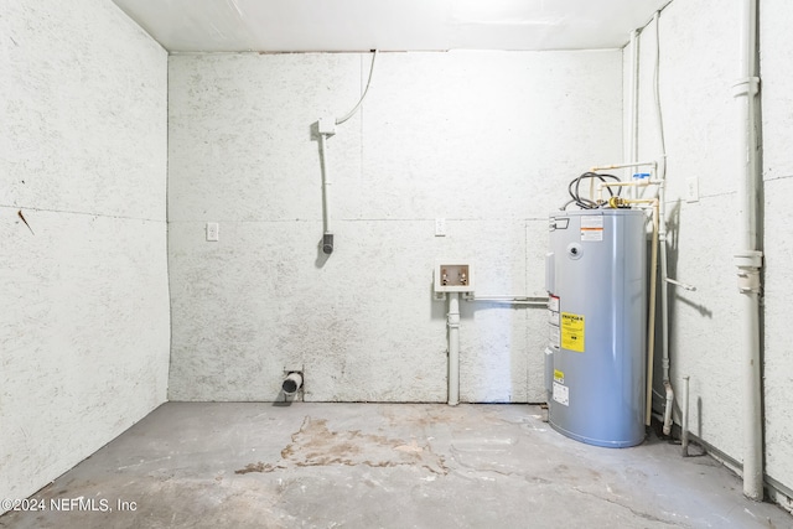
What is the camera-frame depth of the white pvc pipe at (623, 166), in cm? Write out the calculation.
Edges: (591, 167), (657, 167)
Actual size parallel to the image plane ≈ 35.9 cm
Size in the image = 657 - 591 = 66 px
Focal length ≈ 370 px
Depth = focal length * actual size / size in the image = 370 * 35.9 / 66 = 201.3 cm
